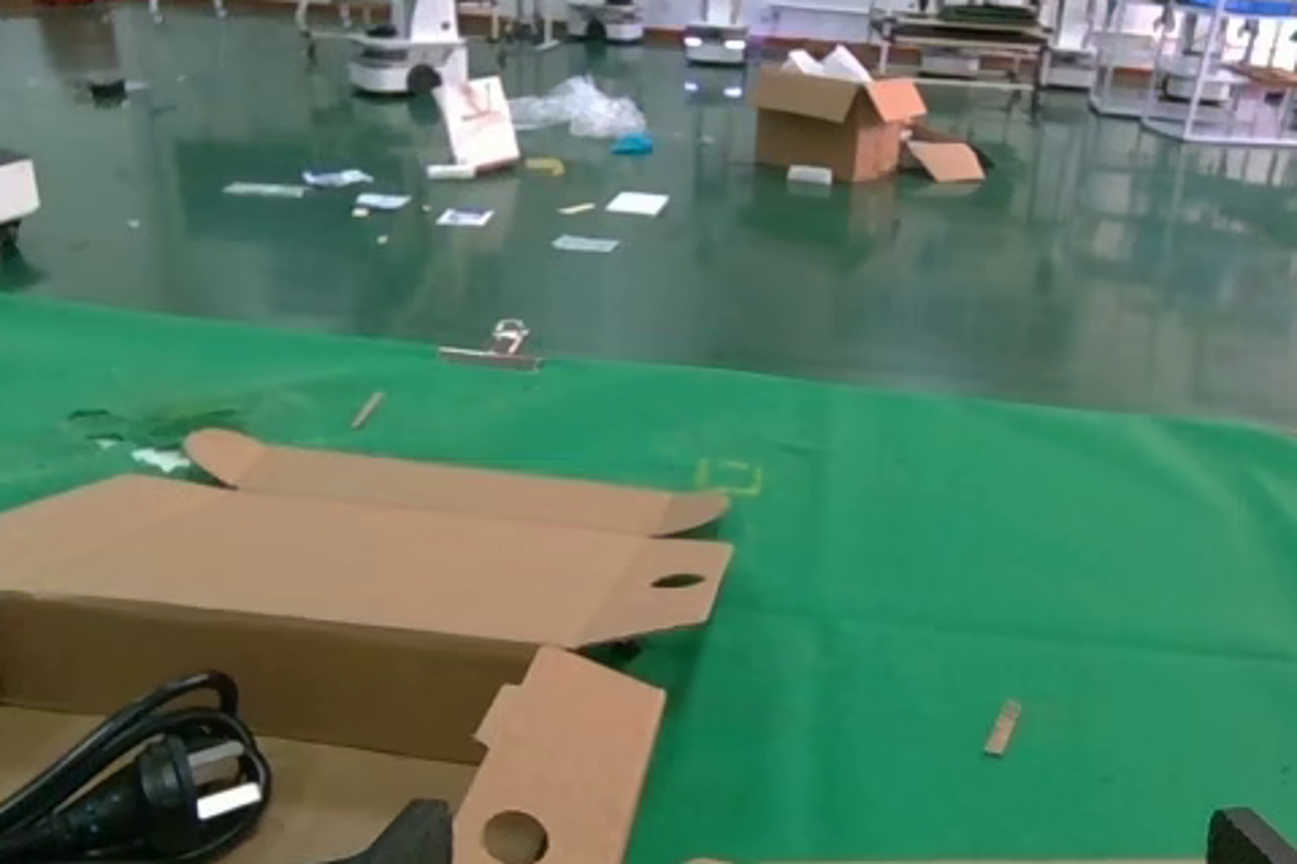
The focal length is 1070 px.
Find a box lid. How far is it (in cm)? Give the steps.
Pixel: (247, 464)
Edge pixels: (189, 454), (713, 522)
Apparent size = √((713 − 189)² + (522 − 454)²) = 528 px
Physical size ≈ 29.5 cm
Depth = focal length × physical size ÷ apparent size = 1070 × 29.5 ÷ 528 = 59.8 cm
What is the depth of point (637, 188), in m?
3.863
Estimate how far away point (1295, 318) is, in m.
3.059
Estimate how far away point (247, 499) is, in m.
0.549
